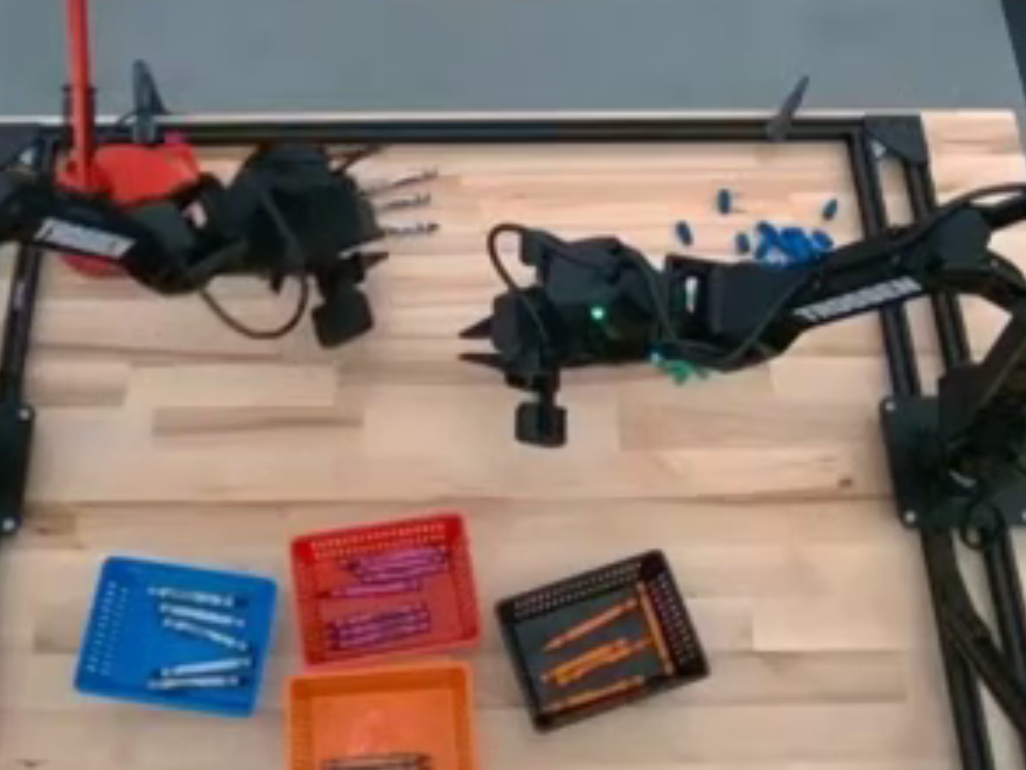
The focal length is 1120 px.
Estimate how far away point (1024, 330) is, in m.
0.788
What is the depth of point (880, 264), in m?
0.744
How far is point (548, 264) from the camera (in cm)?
94.6
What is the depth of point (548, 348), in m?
0.887
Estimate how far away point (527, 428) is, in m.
0.911
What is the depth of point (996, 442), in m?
0.903
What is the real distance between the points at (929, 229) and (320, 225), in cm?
50.1
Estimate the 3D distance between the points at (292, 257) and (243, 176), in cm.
10.5
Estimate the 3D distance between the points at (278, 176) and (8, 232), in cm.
22.5
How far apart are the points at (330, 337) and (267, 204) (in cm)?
16.2
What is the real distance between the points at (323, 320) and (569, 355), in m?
0.246
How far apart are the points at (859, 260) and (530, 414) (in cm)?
28.8
